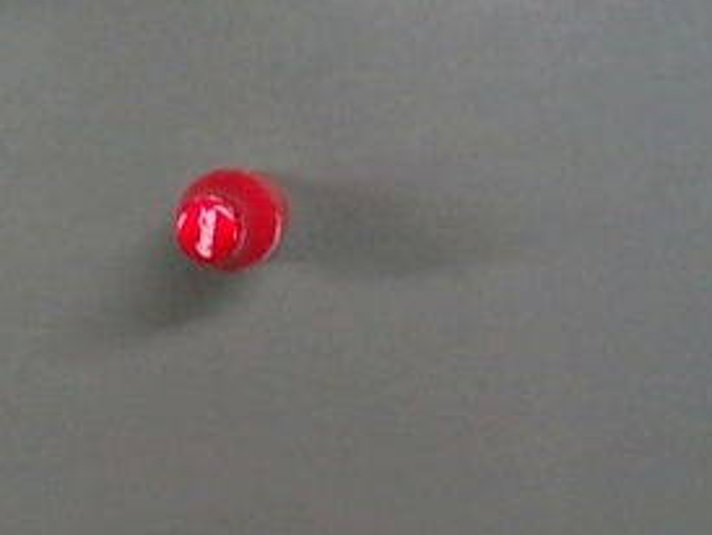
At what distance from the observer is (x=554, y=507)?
2.071 ft

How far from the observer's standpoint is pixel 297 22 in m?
0.60

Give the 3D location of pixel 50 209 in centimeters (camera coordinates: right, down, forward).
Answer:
(-18.5, -3.5, 60.5)

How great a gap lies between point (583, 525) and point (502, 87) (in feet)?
0.92

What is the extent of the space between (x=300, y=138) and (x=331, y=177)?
30 millimetres

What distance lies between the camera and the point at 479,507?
2.064ft

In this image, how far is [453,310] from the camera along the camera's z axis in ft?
2.04

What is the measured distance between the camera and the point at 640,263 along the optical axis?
624 mm

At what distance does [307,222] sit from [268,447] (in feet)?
0.47

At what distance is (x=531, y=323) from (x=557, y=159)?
0.330ft

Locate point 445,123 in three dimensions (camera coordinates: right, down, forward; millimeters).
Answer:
(53, -85, 613)

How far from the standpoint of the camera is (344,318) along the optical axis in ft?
2.03

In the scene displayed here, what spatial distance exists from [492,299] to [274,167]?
0.511 feet

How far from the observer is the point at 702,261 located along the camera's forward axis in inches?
24.62

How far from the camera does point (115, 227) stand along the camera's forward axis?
1.991ft

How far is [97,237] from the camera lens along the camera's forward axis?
607 millimetres

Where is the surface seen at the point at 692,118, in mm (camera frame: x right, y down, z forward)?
(202, -89, 620)

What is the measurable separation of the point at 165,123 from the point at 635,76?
283mm
